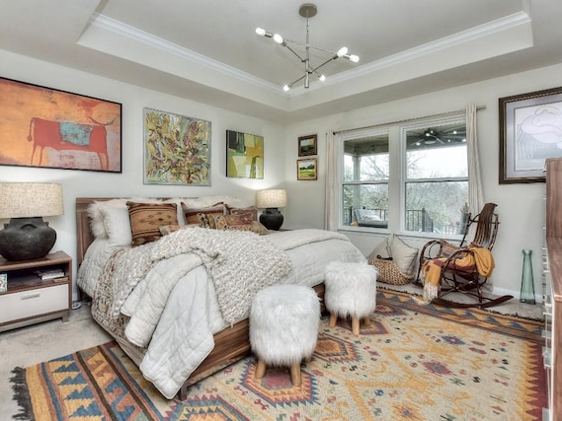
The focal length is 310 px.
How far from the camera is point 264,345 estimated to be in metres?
1.79

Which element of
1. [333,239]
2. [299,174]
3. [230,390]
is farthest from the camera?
[299,174]

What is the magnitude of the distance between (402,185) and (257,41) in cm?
254

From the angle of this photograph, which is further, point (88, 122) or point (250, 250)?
point (88, 122)

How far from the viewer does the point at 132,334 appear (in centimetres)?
175

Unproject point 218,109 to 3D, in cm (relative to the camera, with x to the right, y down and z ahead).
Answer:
(-88, -144, 442)

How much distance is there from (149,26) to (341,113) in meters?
2.77

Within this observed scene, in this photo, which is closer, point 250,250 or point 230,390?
point 230,390

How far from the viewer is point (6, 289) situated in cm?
246

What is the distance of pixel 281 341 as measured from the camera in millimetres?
1743

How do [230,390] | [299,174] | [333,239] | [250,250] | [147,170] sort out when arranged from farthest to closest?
[299,174]
[147,170]
[333,239]
[250,250]
[230,390]

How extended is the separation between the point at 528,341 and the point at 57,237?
4.19 metres

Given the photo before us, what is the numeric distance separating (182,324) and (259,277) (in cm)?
59

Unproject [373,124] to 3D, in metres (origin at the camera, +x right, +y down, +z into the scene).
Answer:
(1.33, -1.22, 4.28)

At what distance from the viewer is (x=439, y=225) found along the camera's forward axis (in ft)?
12.6

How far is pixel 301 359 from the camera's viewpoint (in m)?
1.80

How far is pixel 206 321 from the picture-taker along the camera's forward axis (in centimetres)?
171

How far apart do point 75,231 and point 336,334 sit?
2774mm

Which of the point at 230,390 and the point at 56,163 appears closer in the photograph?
the point at 230,390

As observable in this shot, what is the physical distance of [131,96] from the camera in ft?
11.8

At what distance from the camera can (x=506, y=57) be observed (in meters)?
2.79

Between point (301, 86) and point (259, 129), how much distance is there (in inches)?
40.1

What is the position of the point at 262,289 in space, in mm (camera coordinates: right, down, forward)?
(-123, 535, 2075)
